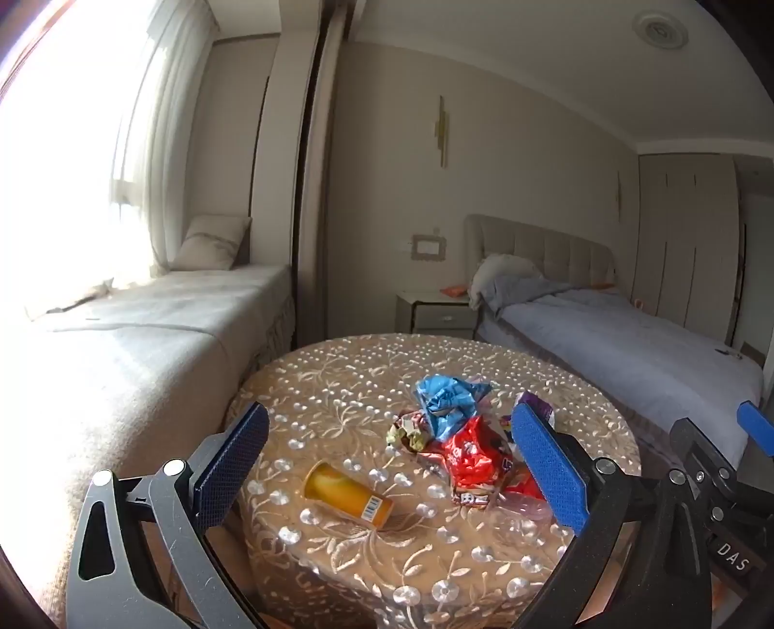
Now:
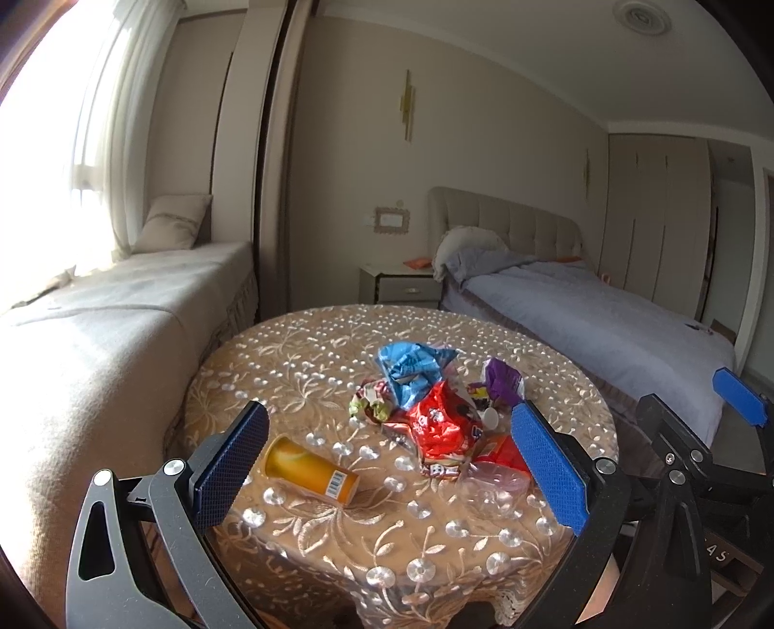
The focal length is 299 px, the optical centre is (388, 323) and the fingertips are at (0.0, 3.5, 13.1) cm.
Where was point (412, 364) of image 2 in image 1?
[449, 397]
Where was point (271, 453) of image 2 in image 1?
[311, 476]
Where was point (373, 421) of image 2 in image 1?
[409, 450]
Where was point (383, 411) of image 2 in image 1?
[419, 441]
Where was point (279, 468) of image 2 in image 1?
[318, 491]
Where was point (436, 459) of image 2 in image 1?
[467, 488]
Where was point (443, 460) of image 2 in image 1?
[474, 490]
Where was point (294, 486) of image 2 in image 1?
[332, 509]
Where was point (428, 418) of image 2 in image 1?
[462, 450]
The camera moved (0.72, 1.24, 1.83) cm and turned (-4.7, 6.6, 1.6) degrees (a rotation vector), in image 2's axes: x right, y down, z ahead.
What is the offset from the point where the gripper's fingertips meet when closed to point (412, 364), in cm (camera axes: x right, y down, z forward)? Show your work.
Match in image 1: (449, 397)
Lens distortion: small
With the camera's turn undone = (449, 397) rotated by (4.7, -6.6, -1.6) degrees = (415, 369)
Shift in y = 369 - 364 = 5 px, too small to triangulate
Depth: about 35.2 cm
Right of the camera = (x - centre x) * depth / focal length = (412 - 388) * 35.2 / 299 = 2.8 cm
Down from the camera = (y - centre y) * depth / focal length = (364 - 323) * 35.2 / 299 = 4.8 cm
From the fingertips = (right, down, depth) - fingertips = (2.8, 4.8, 35.2) - (0.0, 3.5, 13.1) = (2.8, 1.3, 22.1) cm
Between the fingers? no
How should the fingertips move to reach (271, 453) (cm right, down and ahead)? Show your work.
Match in image 1: (311, 476)
Lens distortion: too large to triangulate
Depth: about 24.9 cm
Right of the camera: about -11.1 cm
Down from the camera: about 12.3 cm
From the fingertips = (right, down, depth) - fingertips = (-11.1, 12.3, 24.9) - (0.0, 3.5, 13.1) = (-11.1, 8.8, 11.8) cm
Between the fingers? no
